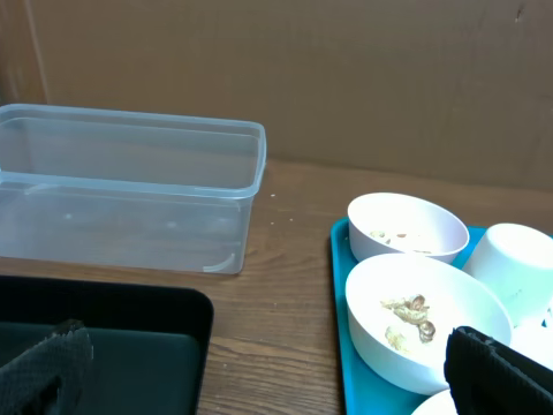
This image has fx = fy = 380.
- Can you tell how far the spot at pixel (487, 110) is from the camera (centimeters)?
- roughly 55.7 centimeters
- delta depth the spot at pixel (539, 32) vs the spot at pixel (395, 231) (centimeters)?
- roughly 7.7 centimeters
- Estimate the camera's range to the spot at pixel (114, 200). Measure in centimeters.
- roughly 30.6 centimeters
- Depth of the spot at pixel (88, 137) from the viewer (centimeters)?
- roughly 46.7 centimeters
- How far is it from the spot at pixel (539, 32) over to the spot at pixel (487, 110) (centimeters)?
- roughly 11.2 centimeters
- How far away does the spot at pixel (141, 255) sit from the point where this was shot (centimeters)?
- roughly 35.3 centimeters
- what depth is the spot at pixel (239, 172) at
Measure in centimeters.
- roughly 47.9 centimeters
